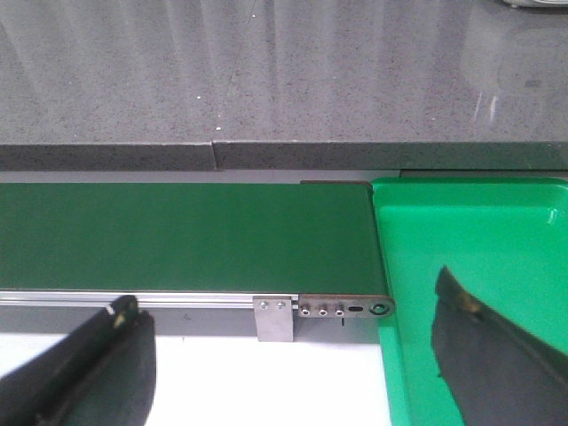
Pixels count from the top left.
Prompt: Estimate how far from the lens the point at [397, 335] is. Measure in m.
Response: 0.393

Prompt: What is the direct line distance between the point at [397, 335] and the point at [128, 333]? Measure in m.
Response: 0.335

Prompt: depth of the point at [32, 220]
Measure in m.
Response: 0.450

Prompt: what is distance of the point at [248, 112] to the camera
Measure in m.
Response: 0.555

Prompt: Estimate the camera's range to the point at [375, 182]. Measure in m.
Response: 0.538

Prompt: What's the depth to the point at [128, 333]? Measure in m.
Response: 0.101

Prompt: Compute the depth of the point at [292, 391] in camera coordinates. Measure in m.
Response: 0.381

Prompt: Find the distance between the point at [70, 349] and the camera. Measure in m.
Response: 0.085

